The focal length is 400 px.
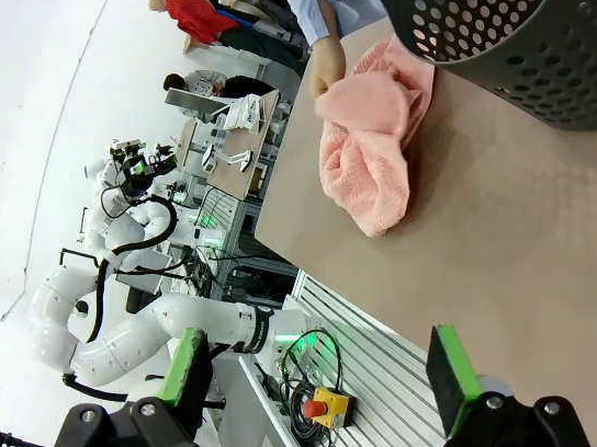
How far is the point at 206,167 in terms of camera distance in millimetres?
2749

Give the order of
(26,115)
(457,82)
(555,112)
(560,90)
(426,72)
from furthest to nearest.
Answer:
(26,115)
(426,72)
(457,82)
(555,112)
(560,90)

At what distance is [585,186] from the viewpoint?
33.2 centimetres

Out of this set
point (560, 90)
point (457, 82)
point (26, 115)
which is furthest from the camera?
point (26, 115)

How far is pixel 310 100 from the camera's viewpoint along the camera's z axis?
107.1cm

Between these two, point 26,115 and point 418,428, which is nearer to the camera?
point 418,428

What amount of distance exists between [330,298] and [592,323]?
74.2 cm

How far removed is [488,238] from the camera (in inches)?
17.29

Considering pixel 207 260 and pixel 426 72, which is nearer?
pixel 426 72

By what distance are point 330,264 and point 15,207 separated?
3669mm

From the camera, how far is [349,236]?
72.1cm

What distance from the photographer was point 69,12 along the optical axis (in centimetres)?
291.7

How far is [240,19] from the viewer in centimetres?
282.5

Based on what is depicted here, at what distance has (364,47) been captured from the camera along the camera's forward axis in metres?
0.849

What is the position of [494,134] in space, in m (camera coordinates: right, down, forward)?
(0.253, -0.116, 0.463)

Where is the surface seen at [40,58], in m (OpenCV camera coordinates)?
(-2.415, -1.529, 2.923)

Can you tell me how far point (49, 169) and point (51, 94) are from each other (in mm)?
701

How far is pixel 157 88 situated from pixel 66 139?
994mm

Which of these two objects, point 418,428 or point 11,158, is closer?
point 418,428

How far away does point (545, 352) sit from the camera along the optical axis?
330 millimetres

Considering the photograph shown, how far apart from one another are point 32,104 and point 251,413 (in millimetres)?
3448

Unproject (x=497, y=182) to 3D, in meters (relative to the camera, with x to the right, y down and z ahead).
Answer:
(0.244, -0.051, 0.445)

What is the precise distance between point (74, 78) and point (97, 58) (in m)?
0.283
